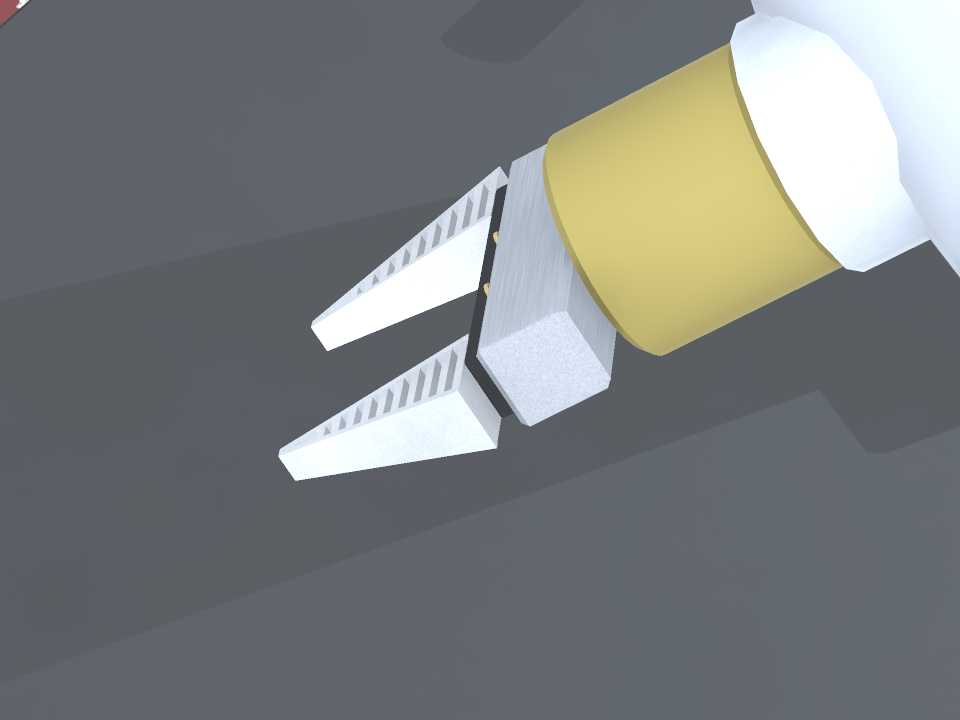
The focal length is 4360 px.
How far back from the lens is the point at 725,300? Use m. 1.28 m
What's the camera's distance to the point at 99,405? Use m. 1.68 m
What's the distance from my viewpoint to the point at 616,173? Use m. 1.27 m
